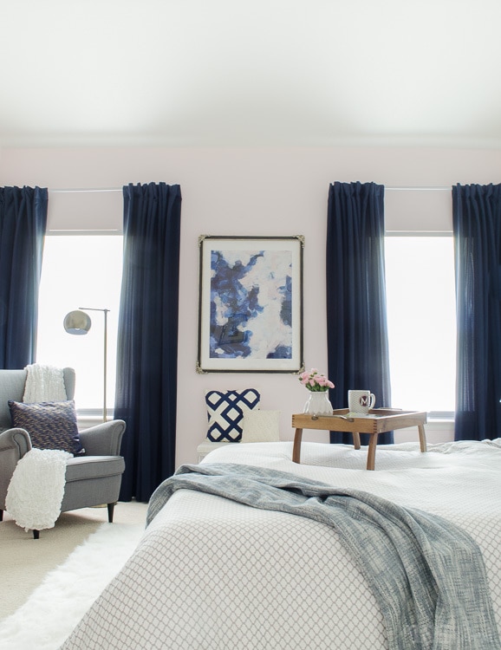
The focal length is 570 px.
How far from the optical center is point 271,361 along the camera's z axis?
16.1 ft

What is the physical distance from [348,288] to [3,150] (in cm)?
336

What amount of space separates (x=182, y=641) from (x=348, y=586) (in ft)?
1.30

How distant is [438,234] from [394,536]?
4.15 metres

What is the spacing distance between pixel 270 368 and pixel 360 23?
8.79 feet

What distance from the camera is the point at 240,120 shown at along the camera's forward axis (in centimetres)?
471

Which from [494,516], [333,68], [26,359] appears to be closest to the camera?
[494,516]

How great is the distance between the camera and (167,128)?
4.85 metres

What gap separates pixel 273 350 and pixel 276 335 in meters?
0.13

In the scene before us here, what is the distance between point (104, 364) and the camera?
15.8 ft

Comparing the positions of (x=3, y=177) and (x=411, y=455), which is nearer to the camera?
(x=411, y=455)

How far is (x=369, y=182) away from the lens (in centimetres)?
504

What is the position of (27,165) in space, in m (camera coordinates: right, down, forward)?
(-2.03, -1.45, 5.18)

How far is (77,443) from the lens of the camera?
4.05 m

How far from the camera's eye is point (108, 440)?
4.05 meters

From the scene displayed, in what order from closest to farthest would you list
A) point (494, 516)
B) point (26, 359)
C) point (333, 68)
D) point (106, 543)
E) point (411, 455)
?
point (494, 516), point (411, 455), point (106, 543), point (333, 68), point (26, 359)

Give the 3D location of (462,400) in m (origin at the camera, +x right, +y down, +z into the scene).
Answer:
(1.79, 0.64, 4.82)

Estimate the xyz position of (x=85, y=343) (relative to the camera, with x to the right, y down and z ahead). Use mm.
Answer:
(-1490, 168, 5133)

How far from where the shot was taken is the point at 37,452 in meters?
3.63

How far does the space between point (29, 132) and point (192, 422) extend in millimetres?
2891

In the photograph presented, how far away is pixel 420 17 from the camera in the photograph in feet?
11.8

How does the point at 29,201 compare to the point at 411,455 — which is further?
the point at 29,201

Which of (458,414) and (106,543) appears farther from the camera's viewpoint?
(458,414)
